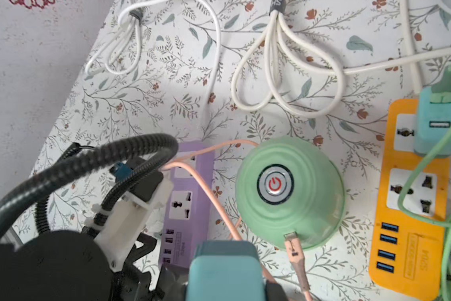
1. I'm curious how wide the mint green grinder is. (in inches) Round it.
3 inches
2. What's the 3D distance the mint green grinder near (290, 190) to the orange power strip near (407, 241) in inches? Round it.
5 inches
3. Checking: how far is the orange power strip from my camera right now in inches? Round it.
9 inches
